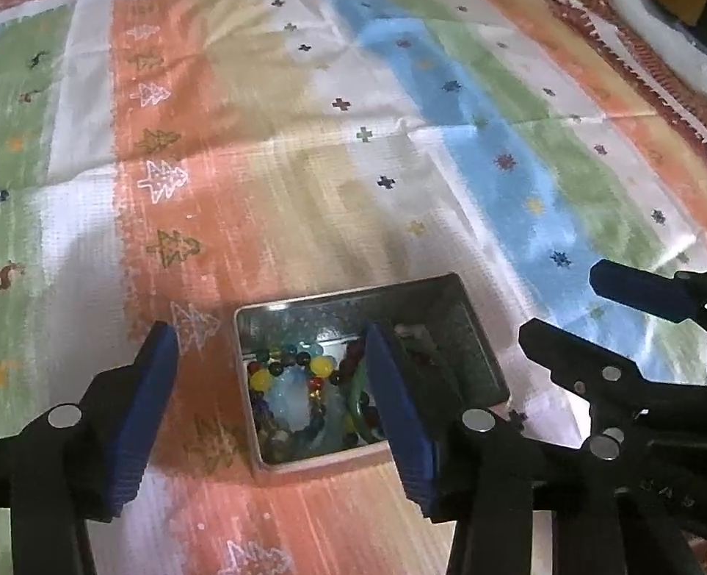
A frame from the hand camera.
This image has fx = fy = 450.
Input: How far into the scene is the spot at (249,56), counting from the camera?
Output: 45.6 cm.
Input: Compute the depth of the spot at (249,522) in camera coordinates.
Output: 23.5 cm.
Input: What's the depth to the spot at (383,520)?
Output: 24.8 cm.
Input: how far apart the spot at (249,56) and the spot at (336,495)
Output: 45.0 cm.
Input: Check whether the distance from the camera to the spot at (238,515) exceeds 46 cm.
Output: No.
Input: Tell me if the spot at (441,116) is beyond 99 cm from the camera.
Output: No.
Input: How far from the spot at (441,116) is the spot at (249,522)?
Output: 41.5 cm.
